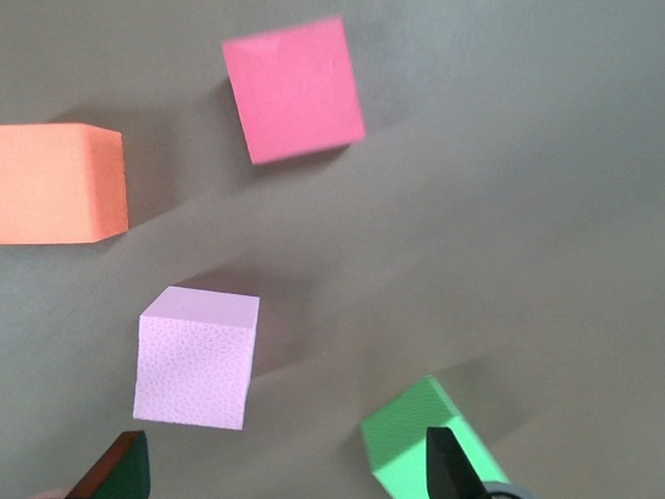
If you reflected this image in a mirror held along its side edge, would the reflection show the pink block at column 289, row 75 to the right or left of the orange cube at column 40, row 183?
Left.
Going left to right through the image, is the orange cube at column 40, row 183 the first of the green cube at column 395, row 431 and the orange cube at column 40, row 183 you would count?
Yes.
With the photo rotated by two full turns, is the green cube at column 395, row 431 to the right or left of the pink block at column 289, row 75?
Right.
With image rows numbered from the top starting at zero, is the row number of the pink block at column 289, row 75 larger than that of the orange cube at column 40, row 183?
No.
If this picture were rotated 90 degrees clockwise, which of the pink block at column 289, row 75 or the orange cube at column 40, row 183 would be further left?
The orange cube.
